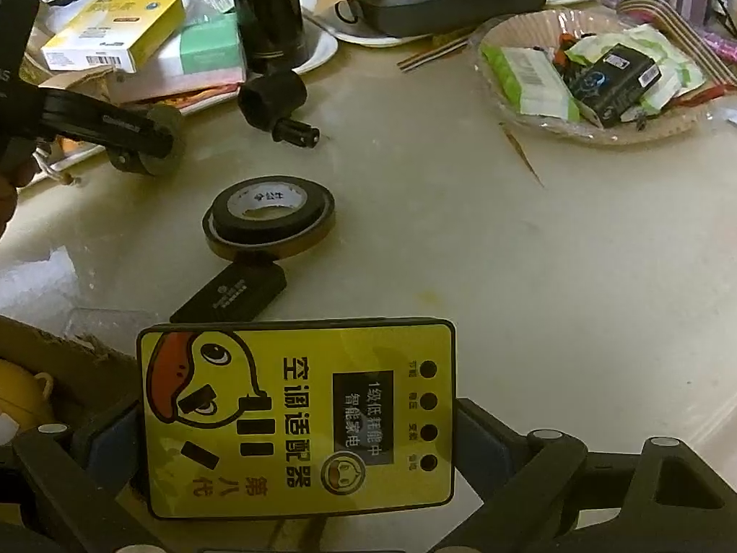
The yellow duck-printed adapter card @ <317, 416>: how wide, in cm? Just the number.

4.5

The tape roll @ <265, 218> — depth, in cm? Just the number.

34.6

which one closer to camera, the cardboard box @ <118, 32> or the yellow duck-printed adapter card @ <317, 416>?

yellow duck-printed adapter card

